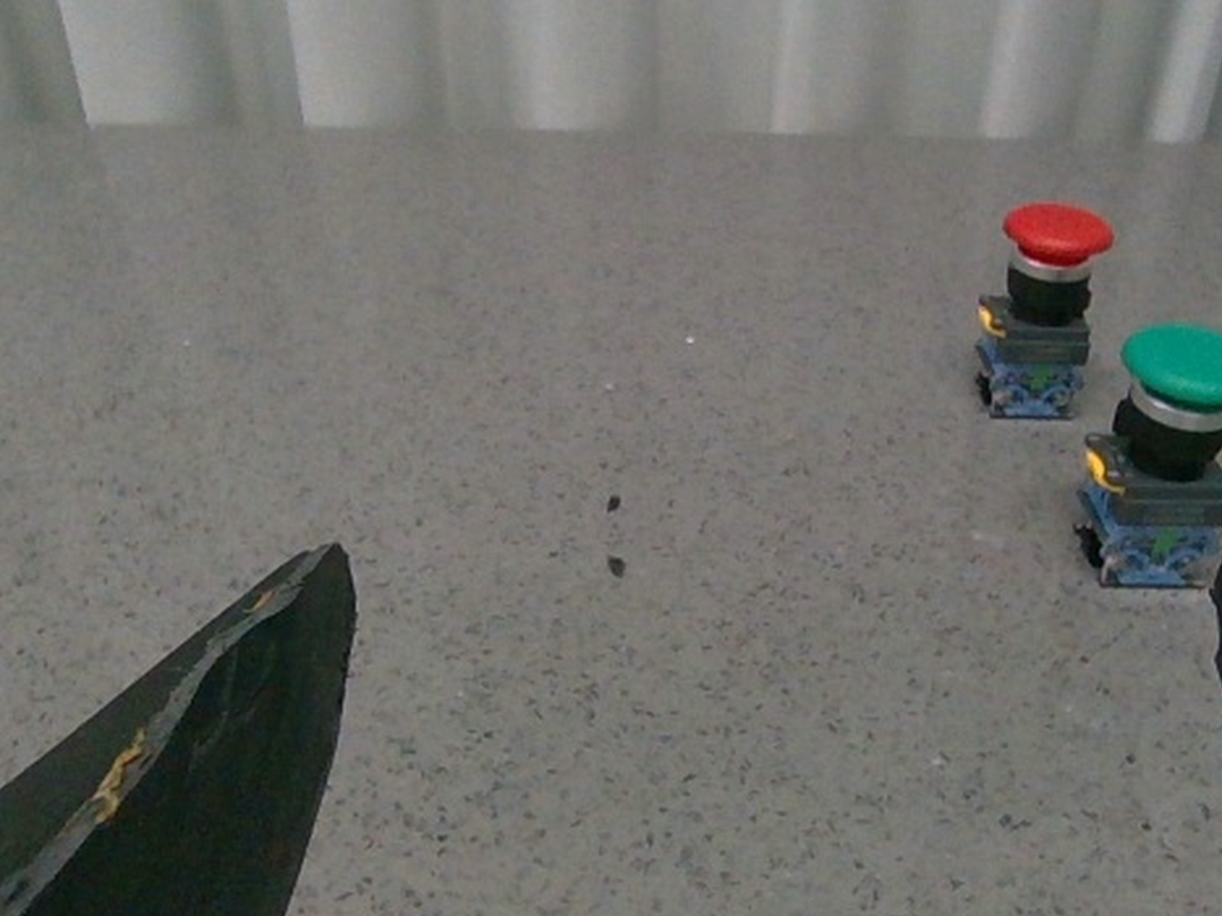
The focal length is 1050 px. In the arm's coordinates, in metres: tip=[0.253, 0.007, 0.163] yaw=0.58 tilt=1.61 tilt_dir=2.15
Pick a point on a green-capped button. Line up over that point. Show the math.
Green-capped button: pixel (1170, 454)
Going straight down, the gripper lands: below the picture
Gap right in the picture ≈ 0.136 m
Gap up in the picture ≈ 0.169 m
Picture right, in the arm's axes = (cos(yaw), sin(yaw)) = (cos(0.58), sin(0.58)) = (0.836, 0.548)
Picture up, in the arm's axes = (-sin(yaw), cos(yaw)) = (-0.548, 0.836)
Move = gap right × picture right + gap up × picture up = 0.136 × (0.836, 0.548) + 0.169 × (-0.548, 0.836) = (0.021, 0.216) m
New position = tip + move = (0.253, 0.007) + (0.021, 0.216) = (0.274, 0.223) m
Length of the move = √(0.021² + 0.216²) = 0.217 m
Lined up before the move (within 0.02 m)? 0.217 ≥ 0.02, so no
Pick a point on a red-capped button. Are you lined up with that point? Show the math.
Red-capped button: pixel (1045, 310)
Going straight down, the gripper lands: below the picture
Gap right in the picture ≈ 0.131 m
Gap up in the picture ≈ 0.266 m
Picture right, in the arm's axes = (cos(yaw), sin(yaw)) = (cos(0.58), sin(0.58)) = (0.836, 0.548)
Picture up, in the arm's axes = (-sin(yaw), cos(yaw)) = (-0.548, 0.836)
Move = gap right × picture right + gap up × picture up = 0.131 × (0.836, 0.548) + 0.266 × (-0.548, 0.836) = (-0.036, 0.294) m
New position = tip + move = (0.253, 0.007) + (-0.036, 0.294) = (0.217, 0.301) m
Length of the move = √((-0.036)² + 0.294²) = 0.296 m
Lined up (within 0.02 m)? 0.296 ≥ 0.02, so no
